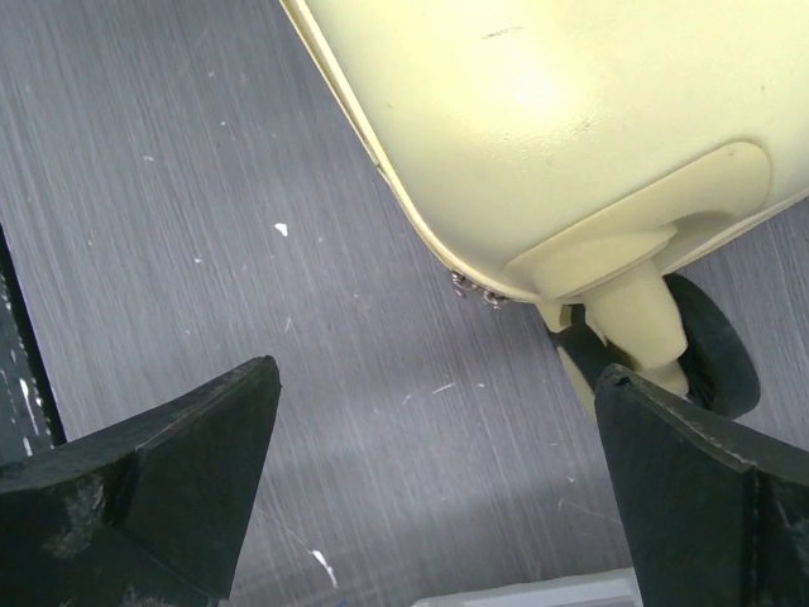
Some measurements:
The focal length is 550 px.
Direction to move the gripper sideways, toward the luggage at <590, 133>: right.
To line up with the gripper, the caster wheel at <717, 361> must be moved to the left in this image.
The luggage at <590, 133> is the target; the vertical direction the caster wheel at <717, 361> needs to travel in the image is up.
